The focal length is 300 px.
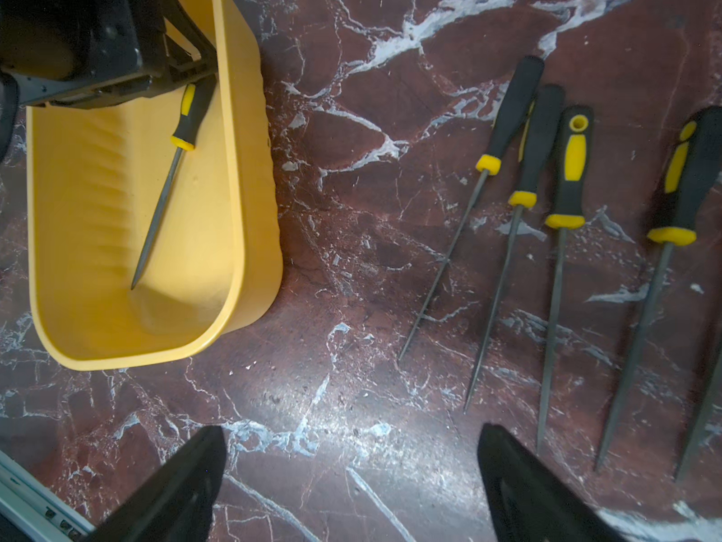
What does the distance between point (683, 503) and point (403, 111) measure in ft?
0.811

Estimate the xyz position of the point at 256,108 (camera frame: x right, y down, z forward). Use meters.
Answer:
(-0.070, -0.101, 0.198)

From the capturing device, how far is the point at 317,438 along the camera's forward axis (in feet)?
0.672

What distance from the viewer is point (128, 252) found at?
0.807 feet

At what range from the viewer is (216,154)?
0.234 metres

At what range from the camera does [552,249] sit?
7.00 inches

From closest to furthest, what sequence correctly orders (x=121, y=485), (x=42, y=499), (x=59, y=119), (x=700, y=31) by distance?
(x=700, y=31) < (x=59, y=119) < (x=121, y=485) < (x=42, y=499)

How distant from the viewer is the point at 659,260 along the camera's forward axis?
157mm

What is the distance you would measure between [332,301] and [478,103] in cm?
15.0

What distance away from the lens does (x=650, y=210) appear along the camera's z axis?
0.549 ft

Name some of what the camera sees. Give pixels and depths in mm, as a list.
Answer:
- red marble desk (345, 328): 204 mm
- thin metal file (168, 188): 242 mm
- shallow yellow plastic tray (252, 188): 171 mm

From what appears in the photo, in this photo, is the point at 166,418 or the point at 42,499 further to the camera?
the point at 42,499

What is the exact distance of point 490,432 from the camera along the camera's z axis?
9.2 centimetres

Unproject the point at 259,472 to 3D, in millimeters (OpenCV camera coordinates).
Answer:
(-72, 132, 214)

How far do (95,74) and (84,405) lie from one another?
259 millimetres

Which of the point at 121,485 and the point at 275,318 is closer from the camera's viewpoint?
the point at 275,318

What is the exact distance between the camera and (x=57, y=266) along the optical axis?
0.655 feet

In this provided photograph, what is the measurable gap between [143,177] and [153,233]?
0.048 m
